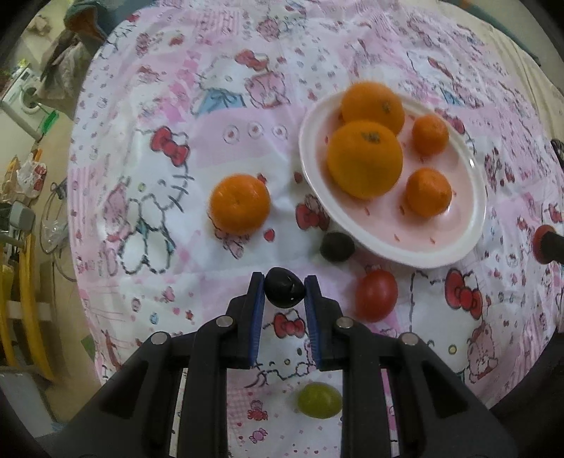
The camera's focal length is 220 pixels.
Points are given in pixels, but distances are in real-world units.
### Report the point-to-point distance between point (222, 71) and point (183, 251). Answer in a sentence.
The distance of point (222, 71) from point (183, 251) is about 8.5 in.

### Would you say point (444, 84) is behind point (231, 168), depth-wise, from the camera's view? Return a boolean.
true

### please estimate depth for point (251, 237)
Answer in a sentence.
The distance from the camera to point (251, 237) is 6.4 in.

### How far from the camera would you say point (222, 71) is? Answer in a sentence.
The depth of point (222, 71) is 8.2 in.

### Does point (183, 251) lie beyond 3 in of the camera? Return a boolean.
true

